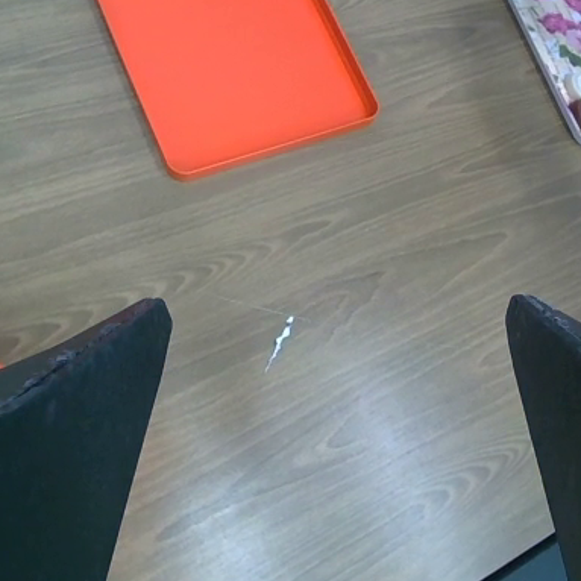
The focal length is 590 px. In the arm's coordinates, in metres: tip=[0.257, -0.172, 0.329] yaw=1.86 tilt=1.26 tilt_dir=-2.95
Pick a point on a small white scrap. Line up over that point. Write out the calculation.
Small white scrap: at (287, 329)
Going straight down, the gripper lands at: (221, 412)
Error right in the image ≈ 0.048 m
Error up in the image ≈ 0.064 m
Image right, in the arm's axes = (cos(yaw), sin(yaw)) = (cos(1.86), sin(1.86)) = (-0.285, 0.958)
Image up, in the arm's axes = (-sin(yaw), cos(yaw)) = (-0.958, -0.285)
Move = error right · image right + error up · image up = 0.048 · (-0.285, 0.958) + 0.064 · (-0.958, -0.285) = (-0.075, 0.028) m
Target = tip + move = (0.257, -0.172) + (-0.075, 0.028) = (0.182, -0.144) m
Length of the move = √((-0.075)² + 0.028²) = 0.080 m
Lined up already (within 0.02 m)? 0.080 ≥ 0.02, so no
